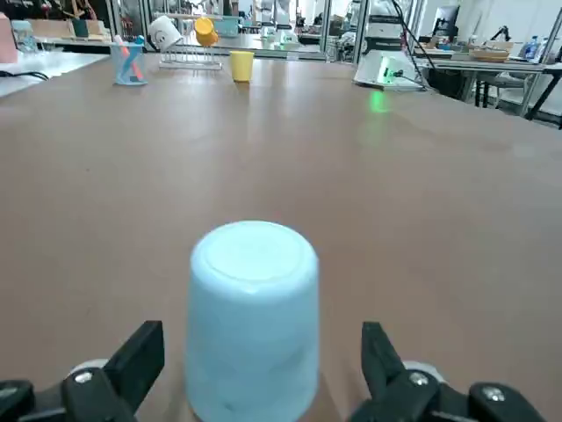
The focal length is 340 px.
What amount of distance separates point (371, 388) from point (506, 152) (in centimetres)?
60.5

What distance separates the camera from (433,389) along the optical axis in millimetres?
91

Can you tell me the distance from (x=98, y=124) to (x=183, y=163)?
243 millimetres

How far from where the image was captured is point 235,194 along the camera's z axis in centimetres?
38.1

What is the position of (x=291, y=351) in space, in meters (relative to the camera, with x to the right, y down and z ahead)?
(0.004, 0.060, 0.152)

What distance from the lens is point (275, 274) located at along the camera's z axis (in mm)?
140

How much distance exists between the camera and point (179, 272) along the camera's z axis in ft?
0.858

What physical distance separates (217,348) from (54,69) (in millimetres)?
1259

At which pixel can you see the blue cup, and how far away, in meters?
(255,318), 0.138 meters

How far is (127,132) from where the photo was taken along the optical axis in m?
0.553

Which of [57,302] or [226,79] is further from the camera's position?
[226,79]

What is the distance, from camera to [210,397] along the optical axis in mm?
160

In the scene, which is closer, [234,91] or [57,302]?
[57,302]

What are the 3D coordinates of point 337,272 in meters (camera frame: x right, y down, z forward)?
(0.044, 0.045, 0.273)

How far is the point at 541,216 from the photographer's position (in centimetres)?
38.2

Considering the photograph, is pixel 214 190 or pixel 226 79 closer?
pixel 214 190

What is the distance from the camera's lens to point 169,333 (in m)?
0.210
